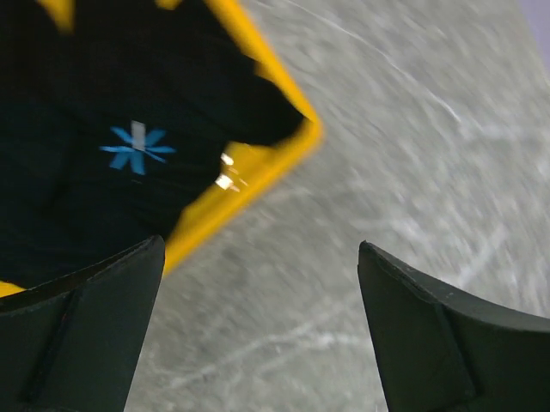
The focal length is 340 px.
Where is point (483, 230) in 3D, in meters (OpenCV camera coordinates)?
(0.267, 0.028, 0.425)

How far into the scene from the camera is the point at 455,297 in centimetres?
8.6

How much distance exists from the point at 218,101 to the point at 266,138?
0.161 ft

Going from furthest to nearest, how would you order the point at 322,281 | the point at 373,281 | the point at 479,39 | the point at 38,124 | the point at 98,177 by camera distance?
the point at 479,39
the point at 322,281
the point at 98,177
the point at 38,124
the point at 373,281

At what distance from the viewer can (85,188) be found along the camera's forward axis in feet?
0.841

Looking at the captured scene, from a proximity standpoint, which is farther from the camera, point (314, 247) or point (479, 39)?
point (479, 39)

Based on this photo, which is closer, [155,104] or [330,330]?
[155,104]

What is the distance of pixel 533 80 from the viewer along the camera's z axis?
42.7cm

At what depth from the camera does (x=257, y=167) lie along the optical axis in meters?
0.298

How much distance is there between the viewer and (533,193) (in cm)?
44.6

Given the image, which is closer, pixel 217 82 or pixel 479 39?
pixel 217 82

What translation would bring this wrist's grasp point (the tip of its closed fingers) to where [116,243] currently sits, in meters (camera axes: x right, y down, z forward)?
(-0.113, 0.009, 0.104)

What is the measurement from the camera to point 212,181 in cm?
29.1

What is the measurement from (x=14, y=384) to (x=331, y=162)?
0.318m

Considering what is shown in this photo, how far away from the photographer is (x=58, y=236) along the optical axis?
24.6cm

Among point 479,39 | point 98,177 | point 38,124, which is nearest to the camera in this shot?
point 38,124

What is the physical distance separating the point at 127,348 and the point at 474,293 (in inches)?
17.62

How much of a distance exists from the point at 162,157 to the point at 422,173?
0.287 metres

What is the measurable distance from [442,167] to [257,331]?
28.3 cm

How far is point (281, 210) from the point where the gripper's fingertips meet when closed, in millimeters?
193

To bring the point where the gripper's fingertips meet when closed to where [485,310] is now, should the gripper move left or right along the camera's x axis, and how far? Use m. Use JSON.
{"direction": "right", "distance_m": 0.056}

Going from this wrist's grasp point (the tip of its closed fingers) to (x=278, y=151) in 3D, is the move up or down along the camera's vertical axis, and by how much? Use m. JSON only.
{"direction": "up", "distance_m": 0.065}

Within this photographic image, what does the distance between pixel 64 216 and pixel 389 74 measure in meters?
0.341

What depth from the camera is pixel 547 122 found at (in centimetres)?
44.2

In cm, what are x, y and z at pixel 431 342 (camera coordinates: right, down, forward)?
(3.8, 3.2, 7.9)

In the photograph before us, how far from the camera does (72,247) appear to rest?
24.7 cm

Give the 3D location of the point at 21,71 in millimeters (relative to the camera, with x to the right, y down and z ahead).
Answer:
(-174, -94, 229)
